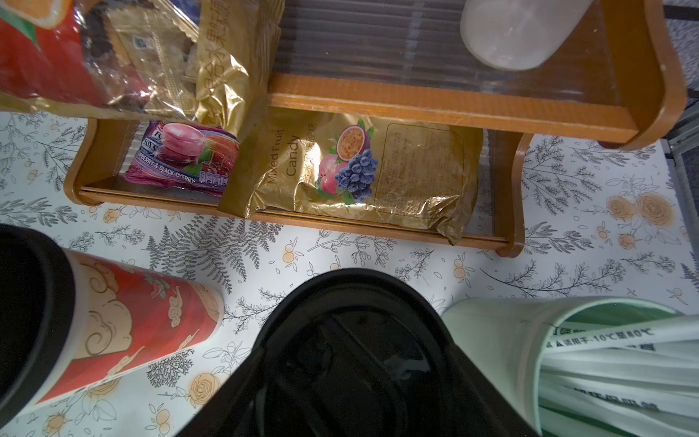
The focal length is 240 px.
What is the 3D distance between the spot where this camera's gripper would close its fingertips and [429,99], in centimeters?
13.8

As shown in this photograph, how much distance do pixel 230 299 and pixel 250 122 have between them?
0.203 m

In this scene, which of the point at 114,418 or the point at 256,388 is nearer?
the point at 256,388

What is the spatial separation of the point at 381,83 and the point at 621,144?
149 mm

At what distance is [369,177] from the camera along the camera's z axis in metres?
0.249

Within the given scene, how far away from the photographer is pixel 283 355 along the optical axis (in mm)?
87

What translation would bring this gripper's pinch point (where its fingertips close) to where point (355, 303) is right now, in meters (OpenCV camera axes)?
(0.000, -0.022, -0.005)

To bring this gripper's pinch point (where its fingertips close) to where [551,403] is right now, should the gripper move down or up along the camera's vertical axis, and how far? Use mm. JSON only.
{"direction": "down", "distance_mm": 67}

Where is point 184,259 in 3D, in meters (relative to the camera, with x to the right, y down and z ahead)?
(-0.194, 0.042, 0.282)

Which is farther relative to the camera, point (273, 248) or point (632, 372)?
point (273, 248)

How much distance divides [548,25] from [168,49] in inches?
7.92

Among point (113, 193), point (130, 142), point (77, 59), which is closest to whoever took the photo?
point (77, 59)

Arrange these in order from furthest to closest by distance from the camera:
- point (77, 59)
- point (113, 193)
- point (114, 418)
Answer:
point (113, 193)
point (114, 418)
point (77, 59)

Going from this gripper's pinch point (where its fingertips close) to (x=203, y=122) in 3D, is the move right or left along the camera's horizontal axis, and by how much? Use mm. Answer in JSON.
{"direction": "left", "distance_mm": 76}

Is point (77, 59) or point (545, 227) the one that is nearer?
point (77, 59)

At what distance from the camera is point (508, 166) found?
0.271m

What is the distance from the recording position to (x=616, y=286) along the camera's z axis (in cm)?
27.1

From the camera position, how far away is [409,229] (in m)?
0.258

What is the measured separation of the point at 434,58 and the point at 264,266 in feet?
0.802

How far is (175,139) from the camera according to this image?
0.918 ft

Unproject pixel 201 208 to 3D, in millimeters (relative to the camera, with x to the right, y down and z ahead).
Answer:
(-166, -13, 268)

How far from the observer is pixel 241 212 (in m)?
0.249

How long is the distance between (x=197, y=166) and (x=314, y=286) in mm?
258

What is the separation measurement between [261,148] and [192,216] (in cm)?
12.5

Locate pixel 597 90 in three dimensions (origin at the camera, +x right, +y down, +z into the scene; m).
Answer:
(0.154, -0.076, 0.153)

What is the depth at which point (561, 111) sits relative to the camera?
146 mm

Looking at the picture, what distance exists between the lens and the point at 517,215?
25.2 centimetres
